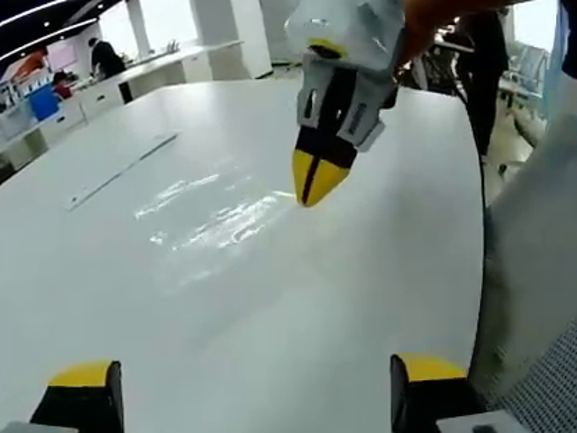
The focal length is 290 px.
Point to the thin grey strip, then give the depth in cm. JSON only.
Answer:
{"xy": [124, 167], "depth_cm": 50.0}

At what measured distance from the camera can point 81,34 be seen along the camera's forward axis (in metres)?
4.402

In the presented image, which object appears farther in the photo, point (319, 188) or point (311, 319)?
point (319, 188)

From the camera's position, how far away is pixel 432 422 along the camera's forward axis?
0.060 metres

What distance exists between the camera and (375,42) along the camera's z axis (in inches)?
6.50

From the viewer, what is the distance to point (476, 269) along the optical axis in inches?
9.43

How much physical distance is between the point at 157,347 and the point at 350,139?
0.235 m

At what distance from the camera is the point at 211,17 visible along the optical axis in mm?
3603

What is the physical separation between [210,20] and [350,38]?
15.372 ft

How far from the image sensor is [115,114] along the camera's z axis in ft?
3.044

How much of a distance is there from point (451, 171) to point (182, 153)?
1.488ft

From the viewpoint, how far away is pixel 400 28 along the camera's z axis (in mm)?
169

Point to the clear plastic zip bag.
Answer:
(203, 208)

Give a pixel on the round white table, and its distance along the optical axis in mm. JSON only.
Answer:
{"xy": [79, 296], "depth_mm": 255}

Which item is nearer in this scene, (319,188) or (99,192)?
(319,188)

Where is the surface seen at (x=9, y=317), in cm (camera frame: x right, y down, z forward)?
(-34.8, 12.7, 22.5)

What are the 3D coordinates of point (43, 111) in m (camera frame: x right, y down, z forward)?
(-1.893, -0.864, 1.599)

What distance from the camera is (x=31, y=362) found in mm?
182

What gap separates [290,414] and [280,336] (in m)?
0.064

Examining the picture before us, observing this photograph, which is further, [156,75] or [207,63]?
[207,63]
